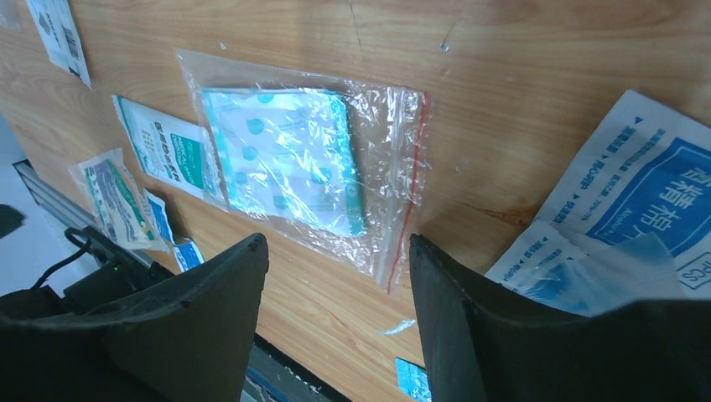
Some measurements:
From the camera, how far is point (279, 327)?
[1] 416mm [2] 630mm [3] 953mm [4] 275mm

[4]

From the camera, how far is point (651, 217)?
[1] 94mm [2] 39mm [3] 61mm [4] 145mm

[1]

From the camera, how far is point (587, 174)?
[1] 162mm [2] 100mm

[2]

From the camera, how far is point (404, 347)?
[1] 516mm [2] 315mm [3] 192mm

[3]

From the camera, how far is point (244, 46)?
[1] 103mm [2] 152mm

[2]

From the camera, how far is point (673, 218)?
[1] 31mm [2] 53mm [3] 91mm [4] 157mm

[3]

